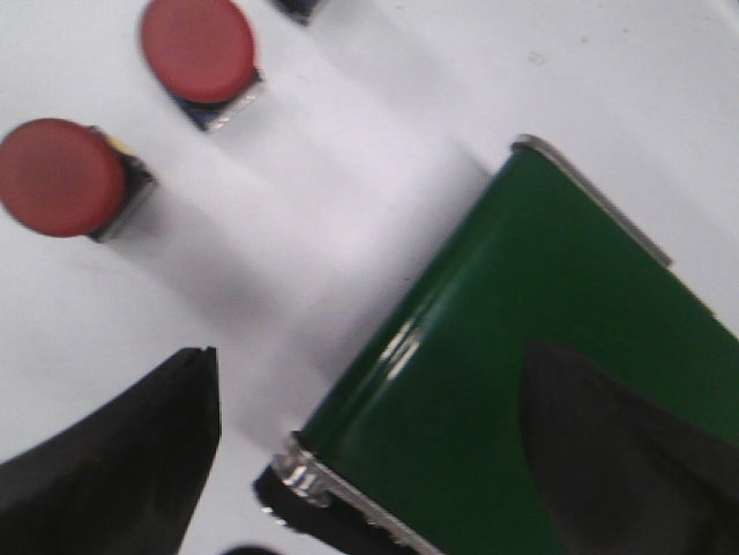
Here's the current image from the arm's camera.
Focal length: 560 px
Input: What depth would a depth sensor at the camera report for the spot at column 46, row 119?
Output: approximately 18.3 cm
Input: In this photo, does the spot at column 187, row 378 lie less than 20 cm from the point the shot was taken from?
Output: yes
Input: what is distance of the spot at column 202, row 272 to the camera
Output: approximately 26.7 cm
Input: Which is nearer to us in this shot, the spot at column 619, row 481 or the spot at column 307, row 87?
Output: the spot at column 619, row 481
